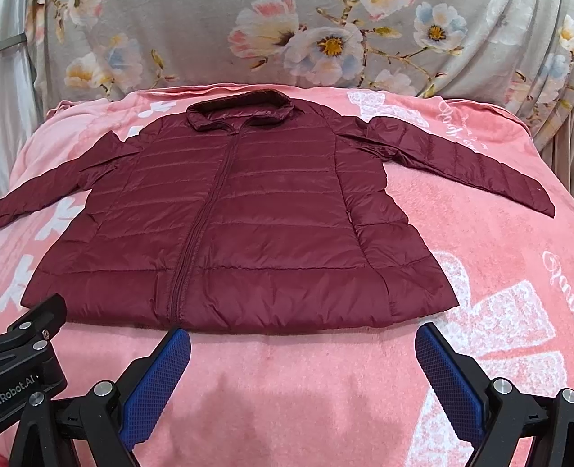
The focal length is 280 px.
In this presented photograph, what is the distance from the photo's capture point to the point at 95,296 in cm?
23.6

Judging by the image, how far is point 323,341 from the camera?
240mm

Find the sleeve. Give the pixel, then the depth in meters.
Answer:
(460,160), 0.469 meters

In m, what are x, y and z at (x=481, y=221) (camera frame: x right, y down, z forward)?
(0.298, -0.024, 0.355)

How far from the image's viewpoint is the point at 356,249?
29.3 cm

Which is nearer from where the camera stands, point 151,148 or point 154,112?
point 151,148

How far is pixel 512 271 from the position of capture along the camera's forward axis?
282 mm

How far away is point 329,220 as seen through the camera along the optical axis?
1.071 ft

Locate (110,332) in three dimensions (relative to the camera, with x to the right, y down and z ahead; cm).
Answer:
(-18.8, 10.0, 23.9)

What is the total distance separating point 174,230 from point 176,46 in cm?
60.0

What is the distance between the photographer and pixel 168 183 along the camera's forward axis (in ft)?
1.331

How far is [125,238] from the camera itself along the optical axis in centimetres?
30.8

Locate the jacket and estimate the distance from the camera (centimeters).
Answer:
[248, 219], 31.8 centimeters

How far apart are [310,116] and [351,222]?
0.329 metres

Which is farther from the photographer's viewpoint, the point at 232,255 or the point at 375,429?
the point at 232,255

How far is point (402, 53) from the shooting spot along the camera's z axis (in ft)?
2.016

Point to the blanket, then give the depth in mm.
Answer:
(302,399), 202 mm

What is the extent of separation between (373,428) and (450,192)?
381 mm

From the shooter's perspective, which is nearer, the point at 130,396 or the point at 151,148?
the point at 130,396

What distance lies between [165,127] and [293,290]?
0.522 m
